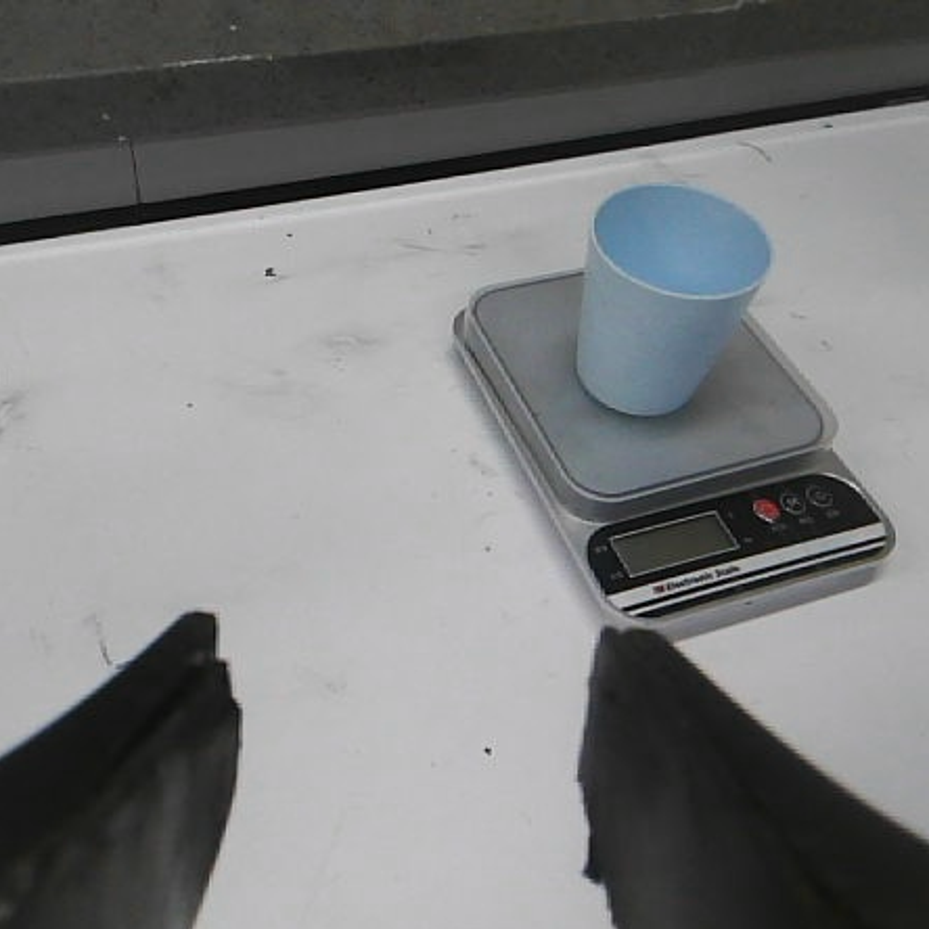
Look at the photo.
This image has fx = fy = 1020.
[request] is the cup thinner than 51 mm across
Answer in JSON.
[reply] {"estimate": false}
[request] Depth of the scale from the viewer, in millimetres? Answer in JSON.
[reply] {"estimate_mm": 458}
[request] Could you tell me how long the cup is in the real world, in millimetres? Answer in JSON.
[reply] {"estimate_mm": 100}
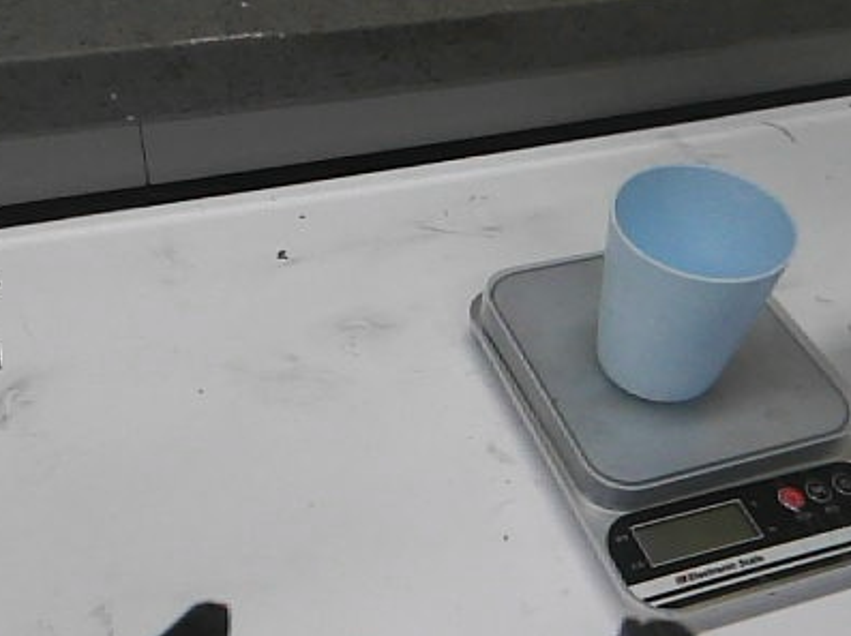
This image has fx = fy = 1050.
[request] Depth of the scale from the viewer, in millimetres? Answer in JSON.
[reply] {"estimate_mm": 457}
